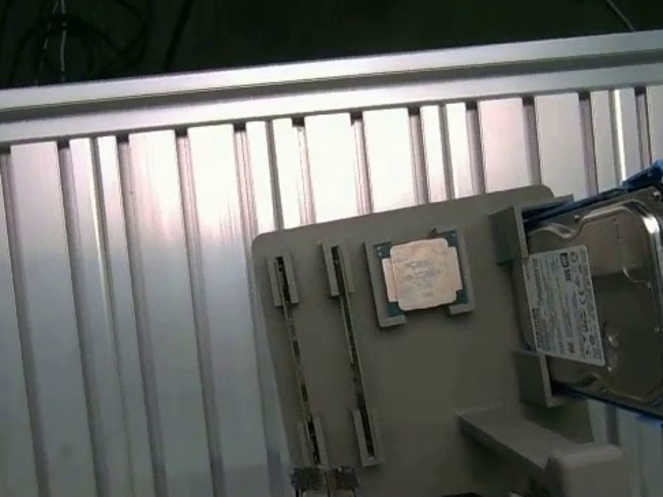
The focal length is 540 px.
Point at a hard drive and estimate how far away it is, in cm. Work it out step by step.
Pixel: (622, 317)
Endpoints: (607, 196), (633, 409)
Size in pixels = √((633 - 607)² + (409 - 196)²) = 215 px
Physical size ≈ 10.2 cm
Depth = focal length × physical size / size in pixels = 540 × 10.2 / 215 = 25.6 cm
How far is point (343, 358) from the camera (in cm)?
35.9
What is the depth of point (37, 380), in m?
0.364
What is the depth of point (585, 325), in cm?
27.7
